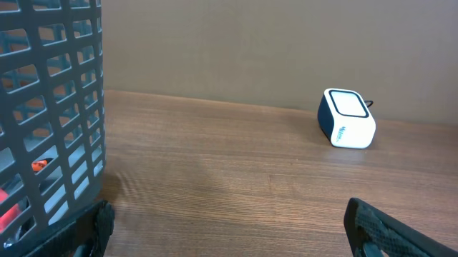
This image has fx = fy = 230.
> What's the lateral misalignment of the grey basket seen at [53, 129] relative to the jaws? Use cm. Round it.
left 14
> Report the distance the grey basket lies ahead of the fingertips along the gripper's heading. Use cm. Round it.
9
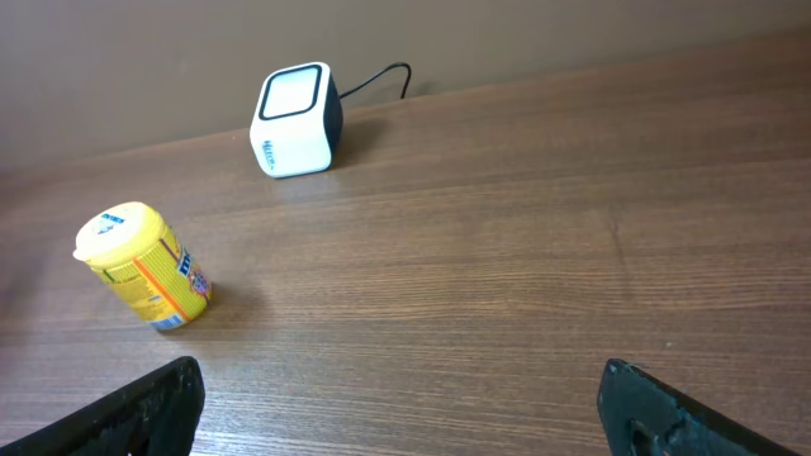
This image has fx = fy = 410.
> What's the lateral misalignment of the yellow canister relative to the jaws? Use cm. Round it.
left 18
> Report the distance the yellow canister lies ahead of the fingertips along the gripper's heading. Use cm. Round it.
17
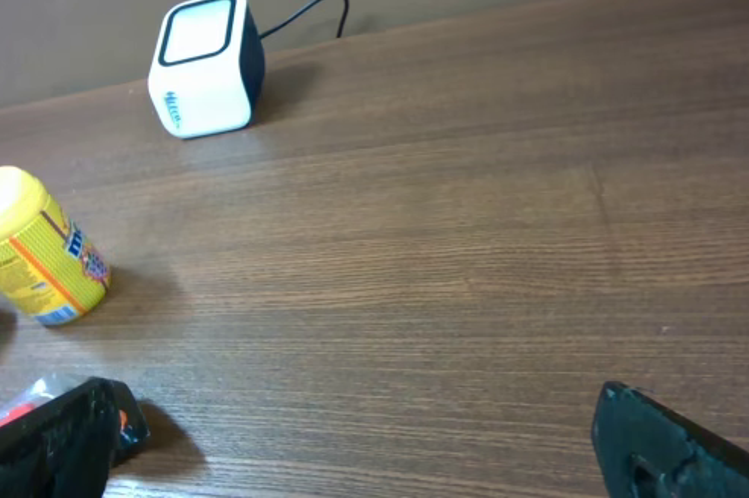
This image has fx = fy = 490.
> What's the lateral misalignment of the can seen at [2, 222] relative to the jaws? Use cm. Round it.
left 19
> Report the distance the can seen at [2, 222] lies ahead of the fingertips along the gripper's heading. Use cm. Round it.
17
